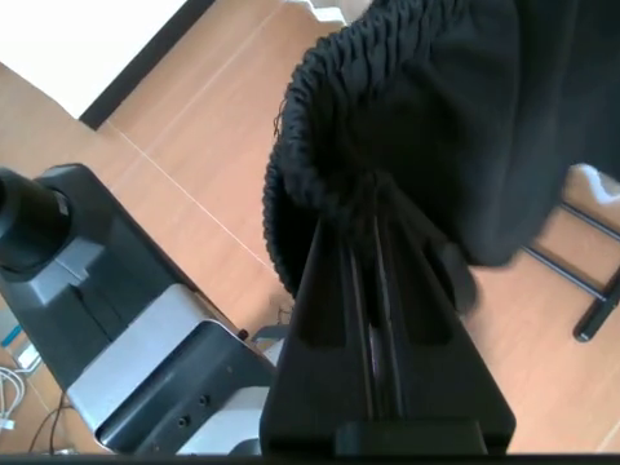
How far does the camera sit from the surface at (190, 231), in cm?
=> That's 143.5 cm.
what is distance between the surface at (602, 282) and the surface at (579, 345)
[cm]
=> About 18.2 cm apart.
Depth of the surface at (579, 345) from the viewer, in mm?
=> The depth is 1048 mm.
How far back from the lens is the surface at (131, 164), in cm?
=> About 159.6 cm from the camera.
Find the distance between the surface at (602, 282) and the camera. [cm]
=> Roughly 107.4 cm.
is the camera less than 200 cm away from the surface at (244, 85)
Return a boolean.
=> True
